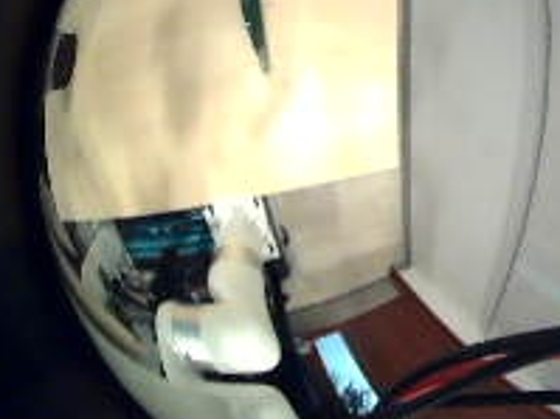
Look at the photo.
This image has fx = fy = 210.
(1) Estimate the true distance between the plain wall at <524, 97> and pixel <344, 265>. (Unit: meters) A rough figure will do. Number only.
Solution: 1.50
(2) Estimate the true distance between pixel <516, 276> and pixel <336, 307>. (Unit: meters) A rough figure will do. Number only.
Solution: 1.33
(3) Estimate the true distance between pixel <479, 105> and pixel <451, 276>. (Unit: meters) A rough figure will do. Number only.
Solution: 1.03
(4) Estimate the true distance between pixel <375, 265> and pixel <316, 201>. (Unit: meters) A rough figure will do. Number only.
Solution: 0.77
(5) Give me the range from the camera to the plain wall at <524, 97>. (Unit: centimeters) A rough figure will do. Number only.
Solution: 26
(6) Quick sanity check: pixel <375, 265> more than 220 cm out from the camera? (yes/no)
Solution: no
